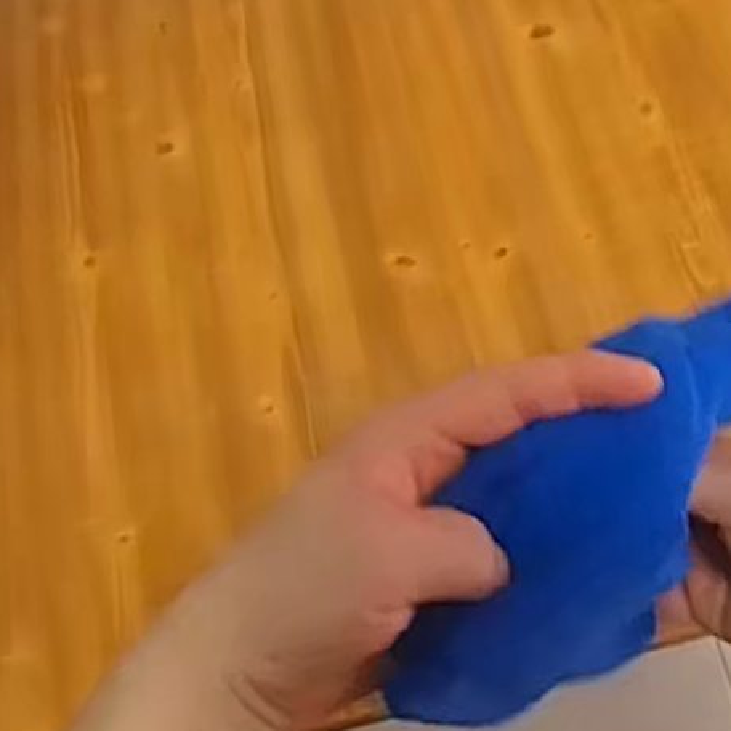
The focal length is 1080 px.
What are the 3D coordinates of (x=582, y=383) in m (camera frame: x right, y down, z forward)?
(0.065, 0.005, 0.322)

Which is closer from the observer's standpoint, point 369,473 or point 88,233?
point 369,473

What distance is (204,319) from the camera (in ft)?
2.505

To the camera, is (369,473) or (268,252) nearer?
(369,473)

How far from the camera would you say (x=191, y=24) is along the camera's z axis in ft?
2.837

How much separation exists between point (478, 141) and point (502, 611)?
51.5 cm

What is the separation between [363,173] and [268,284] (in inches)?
4.30

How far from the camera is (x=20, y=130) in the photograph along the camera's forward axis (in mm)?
837

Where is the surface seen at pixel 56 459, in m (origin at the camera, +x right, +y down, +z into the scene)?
(-0.198, 0.058, 0.733)

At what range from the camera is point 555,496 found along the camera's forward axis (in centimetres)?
34.3

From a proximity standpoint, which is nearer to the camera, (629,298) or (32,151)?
(629,298)

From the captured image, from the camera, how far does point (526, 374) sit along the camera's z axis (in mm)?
323

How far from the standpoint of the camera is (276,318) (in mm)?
754

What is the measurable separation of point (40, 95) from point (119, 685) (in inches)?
25.02

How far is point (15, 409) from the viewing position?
74.5 cm

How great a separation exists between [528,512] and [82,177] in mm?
574

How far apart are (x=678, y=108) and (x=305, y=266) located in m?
0.302

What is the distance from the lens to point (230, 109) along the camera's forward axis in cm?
82.6

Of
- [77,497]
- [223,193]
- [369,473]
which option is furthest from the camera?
[223,193]

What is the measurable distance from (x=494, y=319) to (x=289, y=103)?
0.784 ft

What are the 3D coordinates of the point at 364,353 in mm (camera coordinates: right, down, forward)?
(1, -10, 741)

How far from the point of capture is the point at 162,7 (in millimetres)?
873

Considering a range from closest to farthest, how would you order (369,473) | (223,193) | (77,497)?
(369,473)
(77,497)
(223,193)
